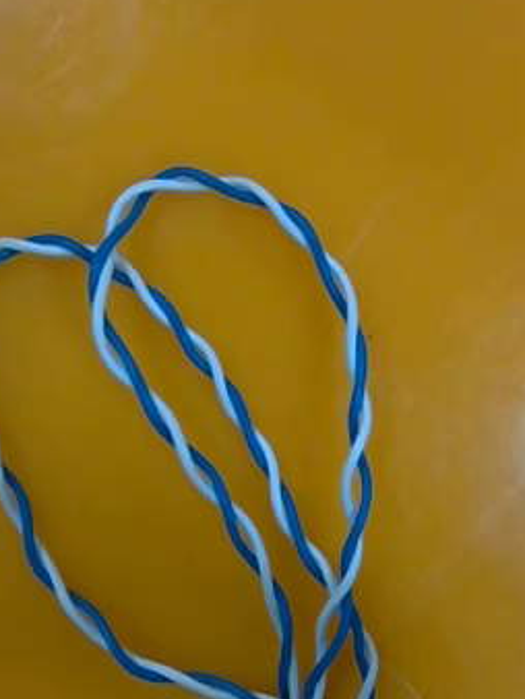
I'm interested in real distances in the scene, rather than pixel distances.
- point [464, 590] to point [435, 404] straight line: 2.3 centimeters.
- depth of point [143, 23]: 9.0 centimeters.
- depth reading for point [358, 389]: 9.3 centimeters.
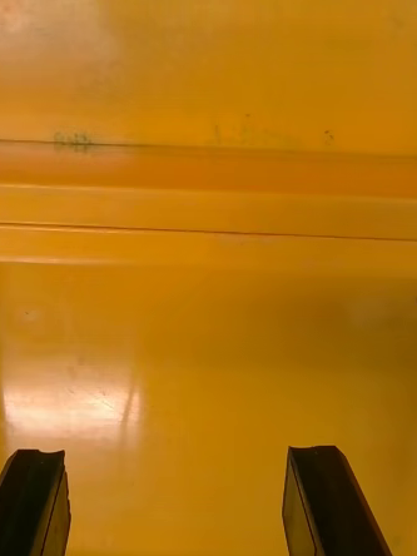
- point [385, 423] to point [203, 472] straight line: 11.0 centimeters.
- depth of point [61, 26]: 20.3 centimeters.
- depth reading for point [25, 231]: 17.4 centimeters.
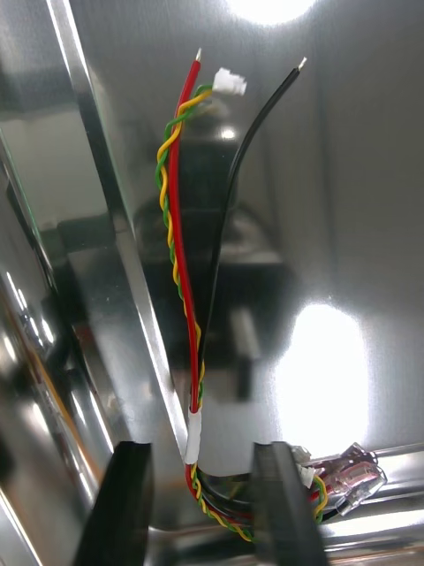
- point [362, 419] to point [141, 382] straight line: 7.9 centimeters.
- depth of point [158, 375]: 11.6 centimeters.
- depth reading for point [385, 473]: 13.0 centimeters.
